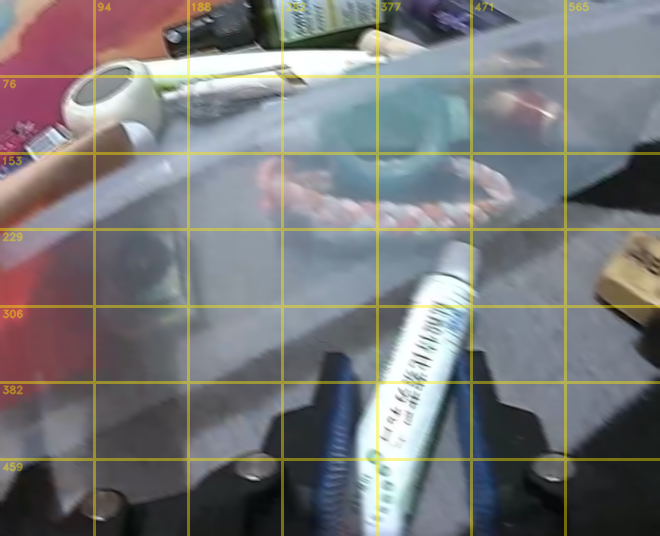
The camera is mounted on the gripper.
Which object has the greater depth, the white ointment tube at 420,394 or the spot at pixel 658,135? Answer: The spot at pixel 658,135
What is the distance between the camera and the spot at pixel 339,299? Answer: 134 millimeters
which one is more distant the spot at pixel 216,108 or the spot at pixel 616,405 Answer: The spot at pixel 216,108
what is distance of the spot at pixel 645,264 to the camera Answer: 124 millimeters
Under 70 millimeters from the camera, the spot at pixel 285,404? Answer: No
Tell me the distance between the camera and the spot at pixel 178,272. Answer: 96 millimeters
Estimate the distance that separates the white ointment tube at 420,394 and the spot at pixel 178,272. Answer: 60 millimeters
